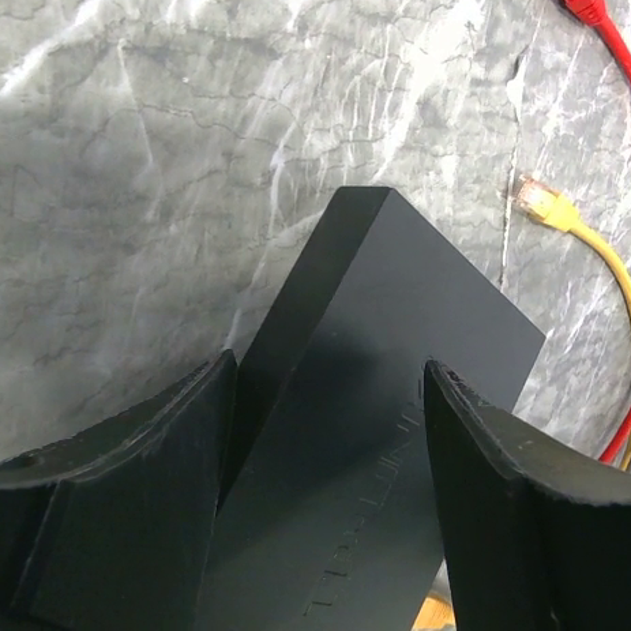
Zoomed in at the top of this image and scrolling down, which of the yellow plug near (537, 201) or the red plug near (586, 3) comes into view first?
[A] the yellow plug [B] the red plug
[B]
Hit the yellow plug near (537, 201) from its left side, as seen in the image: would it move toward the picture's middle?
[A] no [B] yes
[A]
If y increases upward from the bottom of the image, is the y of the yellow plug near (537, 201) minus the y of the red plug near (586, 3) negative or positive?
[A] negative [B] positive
[A]
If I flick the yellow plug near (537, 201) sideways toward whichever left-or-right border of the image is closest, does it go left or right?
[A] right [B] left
[A]
